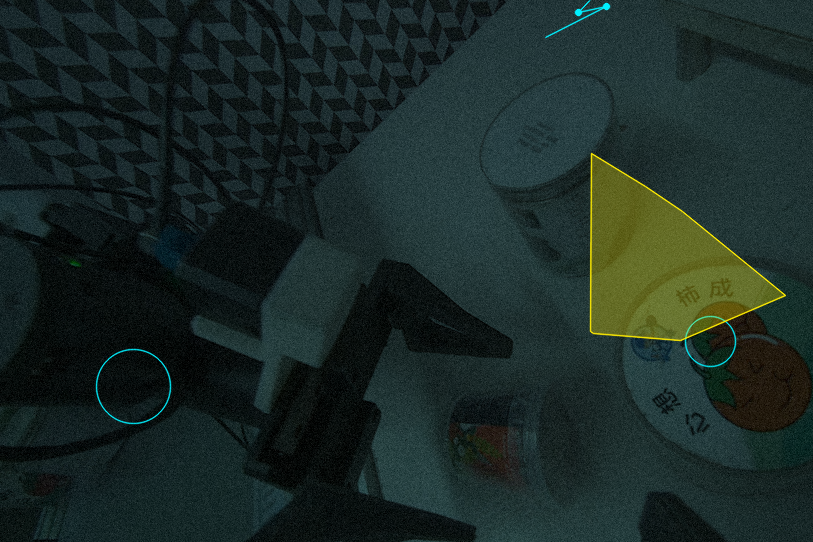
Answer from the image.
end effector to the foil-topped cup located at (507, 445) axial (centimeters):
8.1
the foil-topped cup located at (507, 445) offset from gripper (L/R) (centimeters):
right by 2.5
